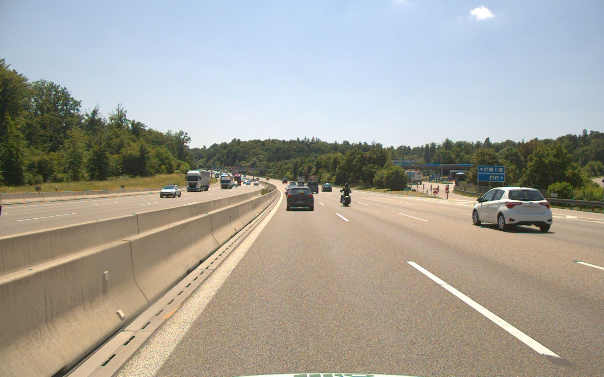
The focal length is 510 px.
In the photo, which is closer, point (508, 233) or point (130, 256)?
point (130, 256)

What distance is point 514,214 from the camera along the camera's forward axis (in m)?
17.0

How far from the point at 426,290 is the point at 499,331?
2.13 metres

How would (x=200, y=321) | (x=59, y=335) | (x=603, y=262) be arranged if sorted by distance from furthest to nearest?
1. (x=603, y=262)
2. (x=200, y=321)
3. (x=59, y=335)

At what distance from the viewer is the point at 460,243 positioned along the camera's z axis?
13.6m

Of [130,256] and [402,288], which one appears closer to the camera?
[130,256]

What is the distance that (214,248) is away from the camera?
1143cm

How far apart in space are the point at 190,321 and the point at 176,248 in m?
3.08

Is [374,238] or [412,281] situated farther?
[374,238]

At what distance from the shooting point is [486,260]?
34.8 ft

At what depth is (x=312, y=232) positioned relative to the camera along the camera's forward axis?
16601mm

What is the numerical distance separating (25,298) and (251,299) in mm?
3441

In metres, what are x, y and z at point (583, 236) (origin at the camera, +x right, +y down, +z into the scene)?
(8.47, 1.49, 15.55)

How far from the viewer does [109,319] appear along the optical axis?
512cm

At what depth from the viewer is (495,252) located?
38.8 ft

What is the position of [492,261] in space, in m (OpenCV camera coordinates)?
(3.77, 1.48, 10.33)

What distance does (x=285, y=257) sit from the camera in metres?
10.8

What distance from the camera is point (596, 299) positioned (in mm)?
6931

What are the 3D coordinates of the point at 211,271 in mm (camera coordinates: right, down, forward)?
(-1696, 1471, 9040)

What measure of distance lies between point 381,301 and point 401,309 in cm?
45

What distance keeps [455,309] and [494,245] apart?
7568 millimetres

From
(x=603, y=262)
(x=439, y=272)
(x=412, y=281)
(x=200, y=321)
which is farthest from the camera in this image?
(x=603, y=262)

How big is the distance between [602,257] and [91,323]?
10.4m
